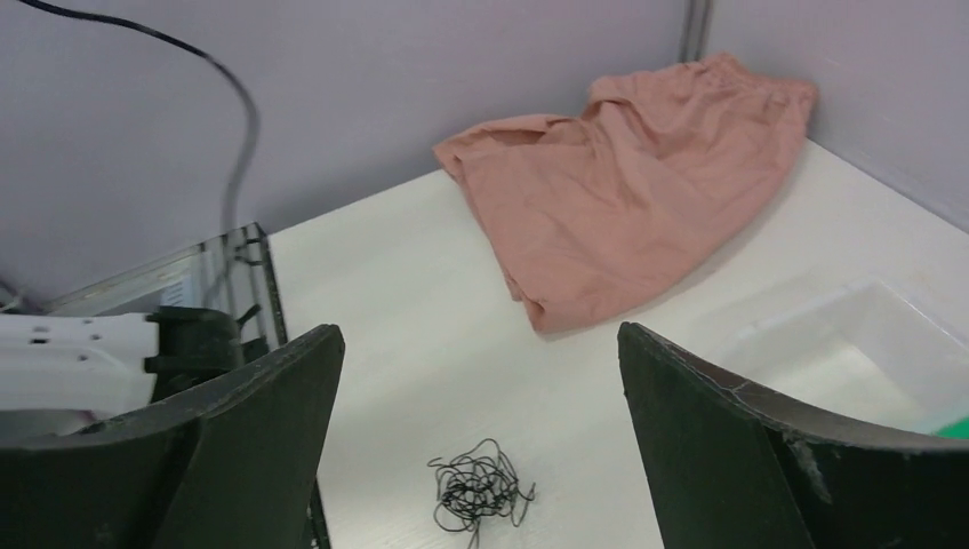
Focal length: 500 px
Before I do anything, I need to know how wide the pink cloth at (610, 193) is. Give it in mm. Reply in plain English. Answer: The pink cloth at (610, 193) measures 415 millimeters across.
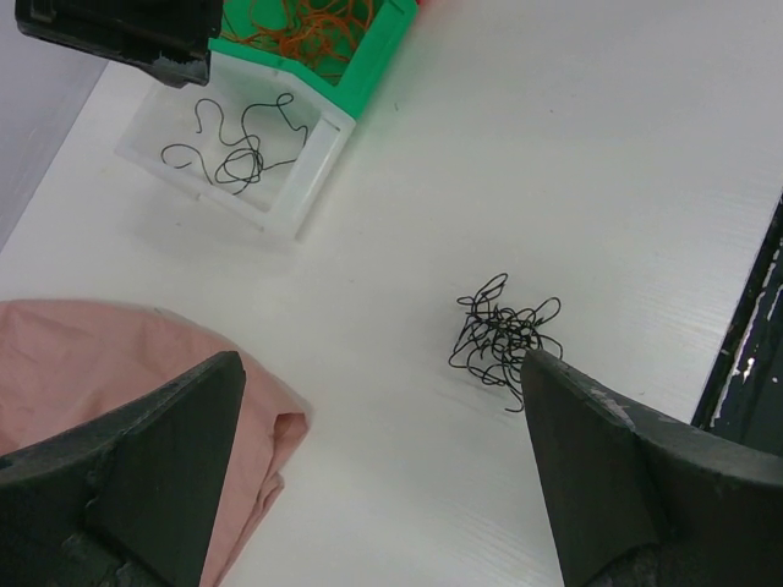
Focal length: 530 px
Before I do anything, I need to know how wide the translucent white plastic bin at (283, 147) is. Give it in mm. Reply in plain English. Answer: The translucent white plastic bin at (283, 147) measures 118 millimeters across.
